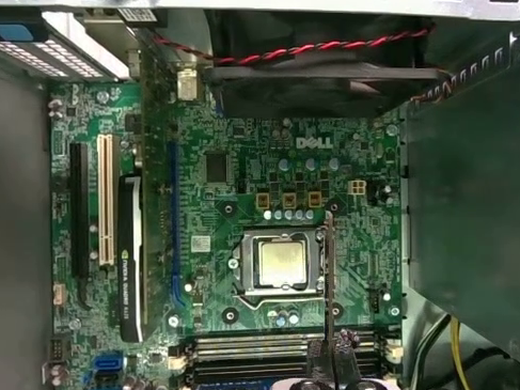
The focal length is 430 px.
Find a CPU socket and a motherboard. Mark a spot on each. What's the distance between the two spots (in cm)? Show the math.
CPU socket: at (280, 260), depth ≈ 29.7 cm
Motherboard: at (192, 233), depth ≈ 29.7 cm
Gap across the image ≈ 6.4 cm
Depth gap = 29.7 − 29.7 = 0.0 cm
Distance = √(gap across the image² + depth gap²) = √(6.4² + 0.0²) = 6.4 cm
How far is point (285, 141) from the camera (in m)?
0.303
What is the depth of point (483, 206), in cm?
21.1
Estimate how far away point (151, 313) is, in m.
0.232
